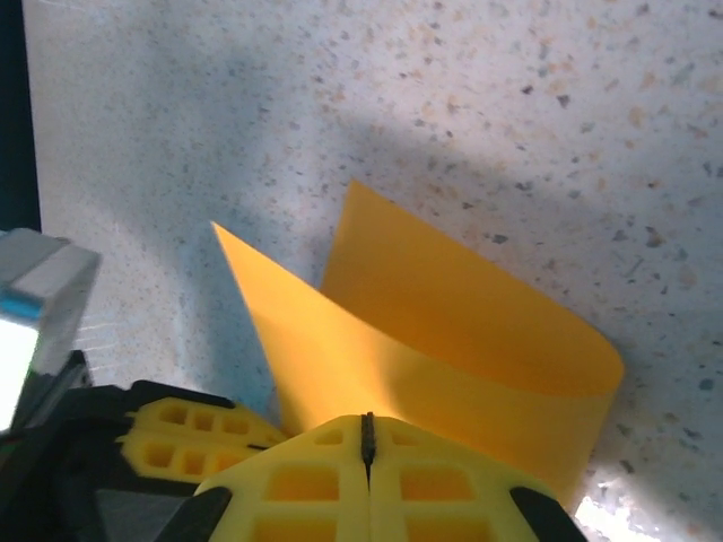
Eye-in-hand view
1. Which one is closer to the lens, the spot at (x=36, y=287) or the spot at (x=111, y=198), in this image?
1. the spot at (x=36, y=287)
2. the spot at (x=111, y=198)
1.
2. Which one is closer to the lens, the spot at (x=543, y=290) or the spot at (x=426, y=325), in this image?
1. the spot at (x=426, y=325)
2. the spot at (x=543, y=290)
2.
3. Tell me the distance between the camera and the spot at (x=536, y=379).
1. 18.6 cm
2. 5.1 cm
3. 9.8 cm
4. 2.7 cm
3.
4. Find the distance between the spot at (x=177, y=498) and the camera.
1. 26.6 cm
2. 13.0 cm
2.
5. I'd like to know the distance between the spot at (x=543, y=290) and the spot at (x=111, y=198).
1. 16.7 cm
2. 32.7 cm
2.
